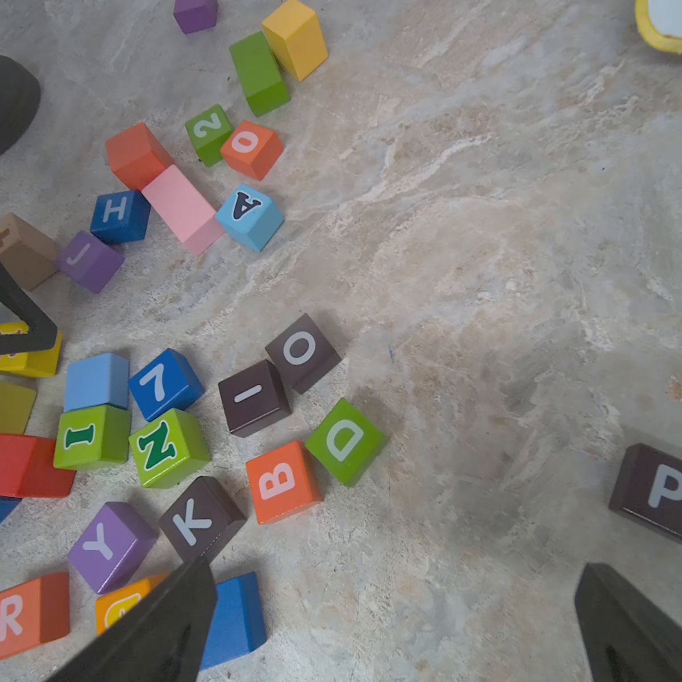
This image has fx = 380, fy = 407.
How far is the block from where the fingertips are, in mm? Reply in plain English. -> The Euclidean distance from the gripper fingertips to the block is 220 millimetres.
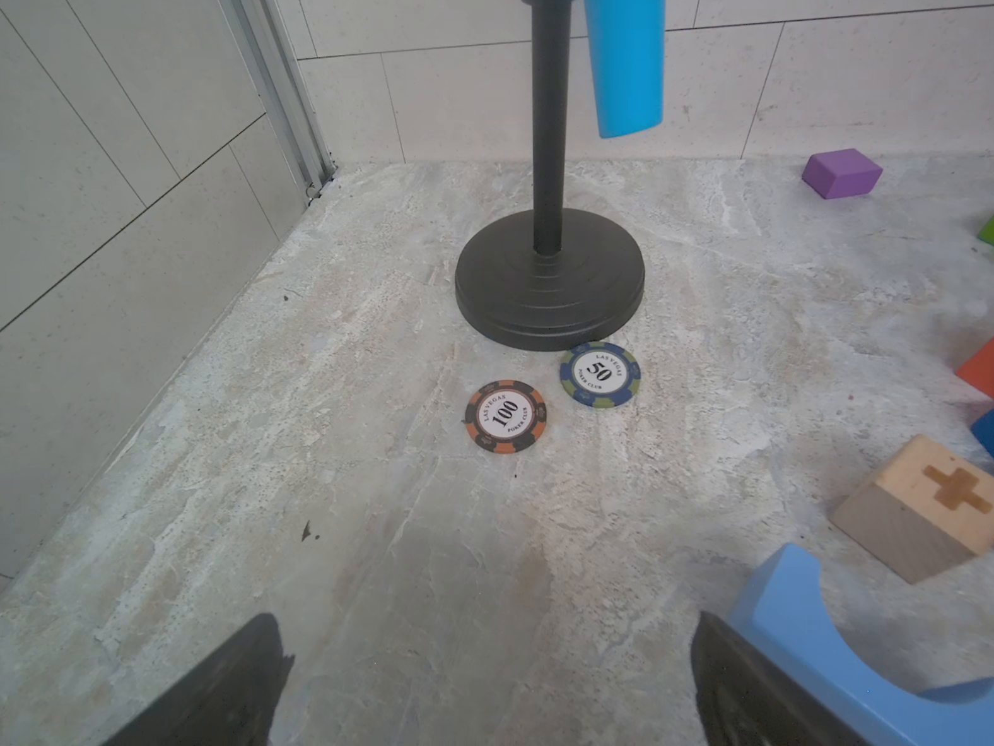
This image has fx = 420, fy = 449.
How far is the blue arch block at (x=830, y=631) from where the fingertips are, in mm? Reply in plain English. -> The Euclidean distance from the gripper fingertips to the blue arch block at (x=830, y=631) is 97 millimetres.
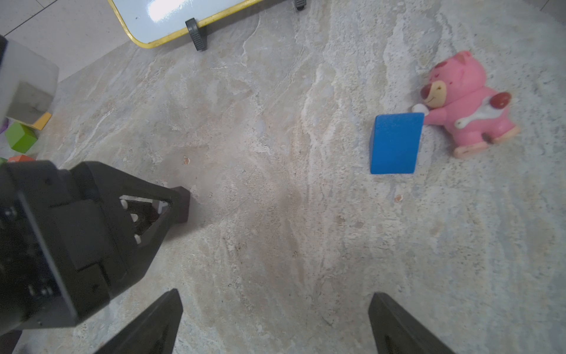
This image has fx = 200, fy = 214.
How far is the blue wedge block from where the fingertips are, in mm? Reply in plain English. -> The Euclidean distance from the gripper fingertips to the blue wedge block is 130 millimetres.
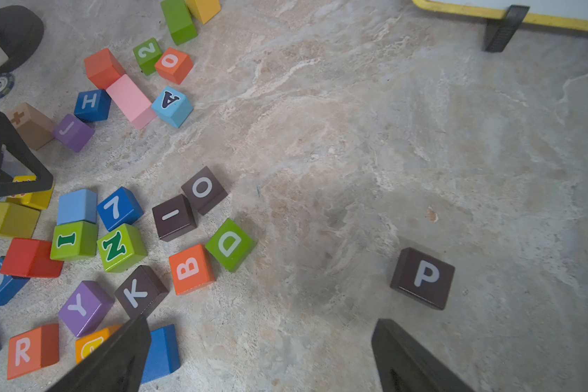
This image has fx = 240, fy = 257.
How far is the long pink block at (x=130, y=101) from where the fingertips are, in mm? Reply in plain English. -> The Euclidean distance from the gripper fingertips to the long pink block at (x=130, y=101) is 263 millimetres.
